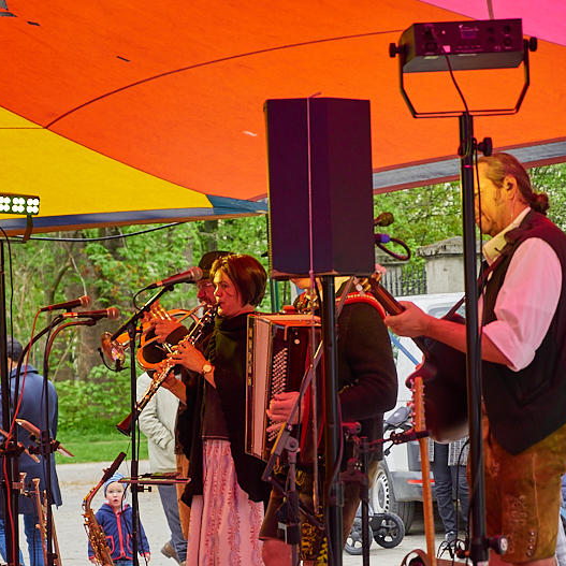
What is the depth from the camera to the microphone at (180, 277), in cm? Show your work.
Edge pixels: (150, 287), (199, 267)
True span across the view ≈ 21.8 cm
Apparent span = √((199 − 150)² + (287 − 267)²) = 53 px
Focal length ≈ 1170 px
Depth = focal length × true span / apparent span = 1170 × 21.8 / 53 = 481.2 cm
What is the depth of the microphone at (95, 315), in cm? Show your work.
Edge pixels: (64, 316), (119, 310)
True span across the view ≈ 23.9 cm
Apparent span = √((119 − 64)² + (316 − 310)²) = 55 px
Depth = focal length × true span / apparent span = 1170 × 23.9 / 55 = 508.4 cm
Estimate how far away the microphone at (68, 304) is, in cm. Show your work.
Edge pixels: (40, 311), (90, 297)
True span across the view ≈ 23.1 cm
Apparent span = √((90 − 40)² + (311 − 297)²) = 52 px
Depth = focal length × true span / apparent span = 1170 × 23.1 / 52 = 519.8 cm
